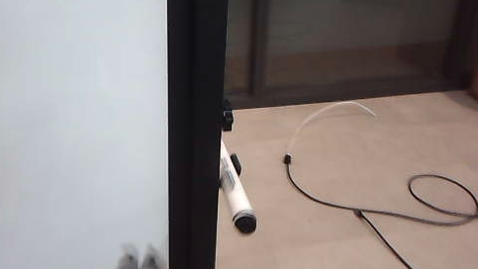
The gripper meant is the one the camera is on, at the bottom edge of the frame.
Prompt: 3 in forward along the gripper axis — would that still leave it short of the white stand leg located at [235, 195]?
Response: Yes

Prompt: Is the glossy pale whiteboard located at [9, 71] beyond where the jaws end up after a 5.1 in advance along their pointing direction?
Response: Yes

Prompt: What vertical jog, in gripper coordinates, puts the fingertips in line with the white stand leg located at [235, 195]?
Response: Down 6.0 in

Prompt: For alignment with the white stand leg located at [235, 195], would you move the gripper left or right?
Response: Right

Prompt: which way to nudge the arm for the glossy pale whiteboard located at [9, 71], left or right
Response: Left

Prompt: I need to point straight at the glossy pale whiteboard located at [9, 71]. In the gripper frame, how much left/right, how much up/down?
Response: Left 4.3 in, down 2.5 in

